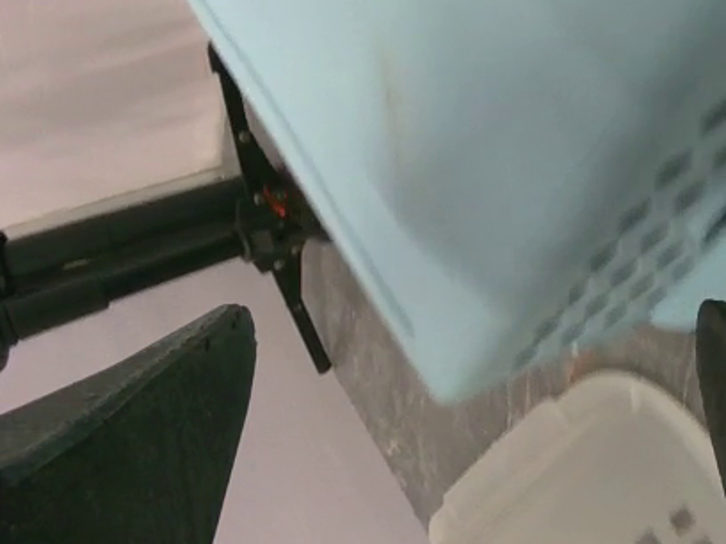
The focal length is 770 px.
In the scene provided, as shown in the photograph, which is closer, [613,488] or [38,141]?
[613,488]

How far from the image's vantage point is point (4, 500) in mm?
78

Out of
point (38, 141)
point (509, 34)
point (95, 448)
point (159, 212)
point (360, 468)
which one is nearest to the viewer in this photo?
point (95, 448)

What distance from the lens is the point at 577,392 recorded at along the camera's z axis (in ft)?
0.905

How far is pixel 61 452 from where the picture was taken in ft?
0.287

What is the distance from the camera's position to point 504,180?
0.445 ft

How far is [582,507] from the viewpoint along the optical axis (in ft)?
0.763

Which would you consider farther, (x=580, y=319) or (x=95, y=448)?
(x=580, y=319)

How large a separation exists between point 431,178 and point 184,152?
1.506 feet

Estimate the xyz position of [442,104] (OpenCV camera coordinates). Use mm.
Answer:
(15, -32, 142)

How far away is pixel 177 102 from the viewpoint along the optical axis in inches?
21.10

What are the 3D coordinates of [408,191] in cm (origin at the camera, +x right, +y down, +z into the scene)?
(1.0, -1.7, 16.5)

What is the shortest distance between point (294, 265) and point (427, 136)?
295 mm

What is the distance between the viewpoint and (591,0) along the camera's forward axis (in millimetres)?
103

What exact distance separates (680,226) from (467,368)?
57 mm

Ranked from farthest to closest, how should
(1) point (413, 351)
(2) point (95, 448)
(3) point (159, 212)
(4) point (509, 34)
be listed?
(3) point (159, 212)
(1) point (413, 351)
(4) point (509, 34)
(2) point (95, 448)

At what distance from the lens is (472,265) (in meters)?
0.155

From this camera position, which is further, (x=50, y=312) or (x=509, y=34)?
(x=50, y=312)

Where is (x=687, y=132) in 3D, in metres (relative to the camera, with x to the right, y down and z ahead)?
(0.051, -0.022, 0.114)

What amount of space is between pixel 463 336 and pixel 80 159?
43.8cm

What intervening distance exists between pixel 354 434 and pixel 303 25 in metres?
0.428

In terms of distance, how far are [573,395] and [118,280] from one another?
0.804ft

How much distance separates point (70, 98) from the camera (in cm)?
49.0
